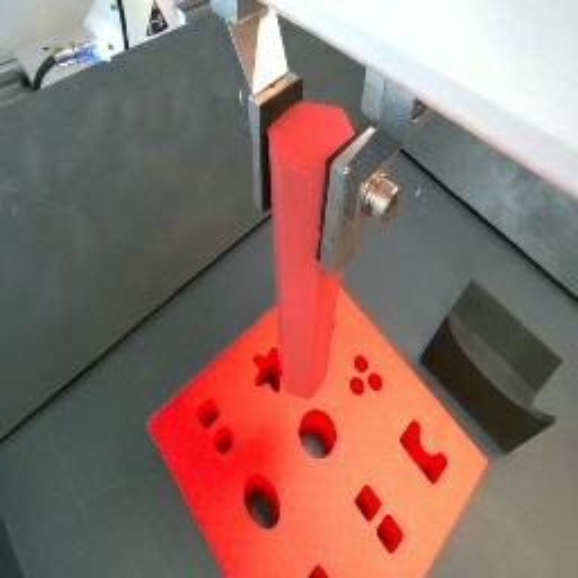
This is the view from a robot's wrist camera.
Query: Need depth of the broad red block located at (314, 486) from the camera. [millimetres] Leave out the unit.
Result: 311
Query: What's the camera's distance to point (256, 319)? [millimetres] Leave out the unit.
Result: 439
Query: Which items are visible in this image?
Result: A metal gripper, a red prism-shaped rod, a red board with holes, and a dark block with a curved face are visible.
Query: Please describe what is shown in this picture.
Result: A two-jawed metal gripper holds a red prism-shaped peg upright above a red board with variously shaped holes, with a dark curved block lying nearby on a grey surface.
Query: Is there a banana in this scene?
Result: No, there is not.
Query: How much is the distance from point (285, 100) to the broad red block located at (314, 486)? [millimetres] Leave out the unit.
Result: 254
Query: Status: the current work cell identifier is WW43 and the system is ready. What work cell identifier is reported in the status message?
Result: The reported work cell identifier is WW43.
